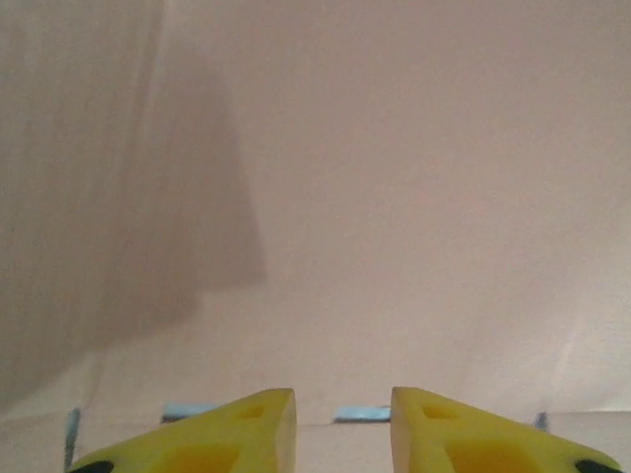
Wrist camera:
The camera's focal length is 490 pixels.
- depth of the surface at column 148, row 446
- 2.7 in
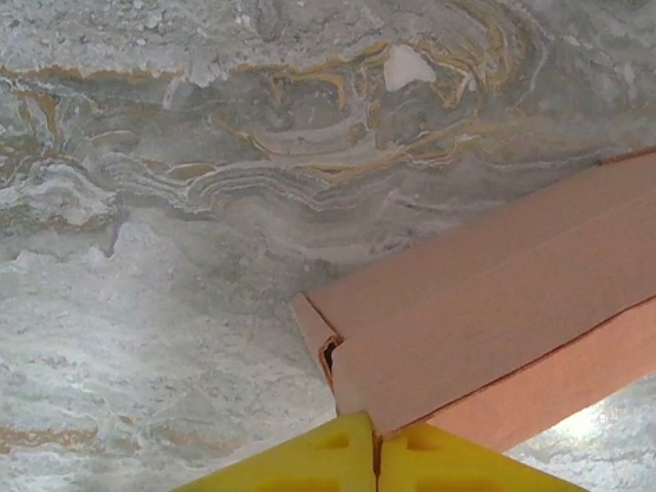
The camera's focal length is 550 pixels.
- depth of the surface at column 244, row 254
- 8.4 in
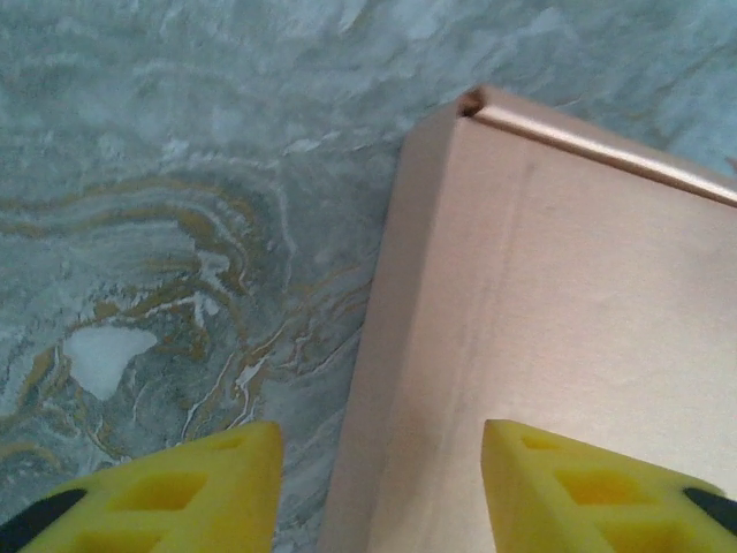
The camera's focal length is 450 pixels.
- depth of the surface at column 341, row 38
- 5.0 in
